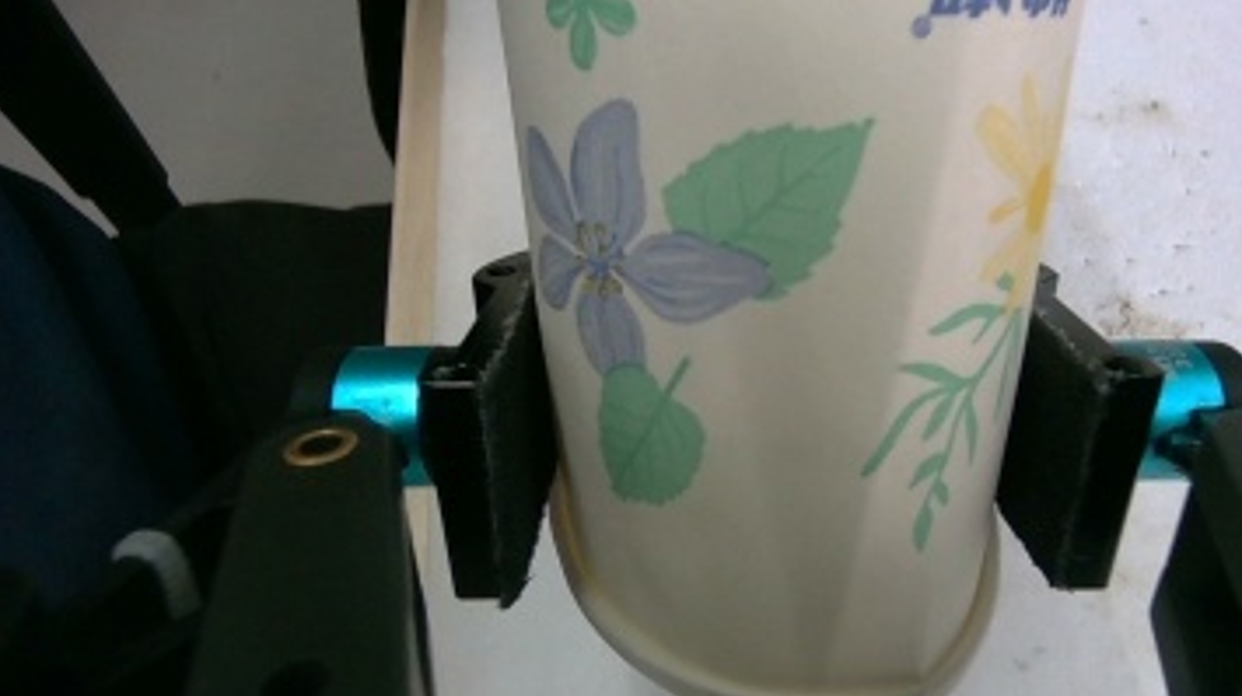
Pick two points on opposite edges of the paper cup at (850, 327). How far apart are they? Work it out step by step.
Real size ~ 5.0 cm
Edges: (544, 327), (1023, 327)
Apparent size = 1023 - 544 = 479 px
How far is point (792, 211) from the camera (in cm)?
6.6
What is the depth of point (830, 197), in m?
0.065
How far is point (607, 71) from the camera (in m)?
0.065
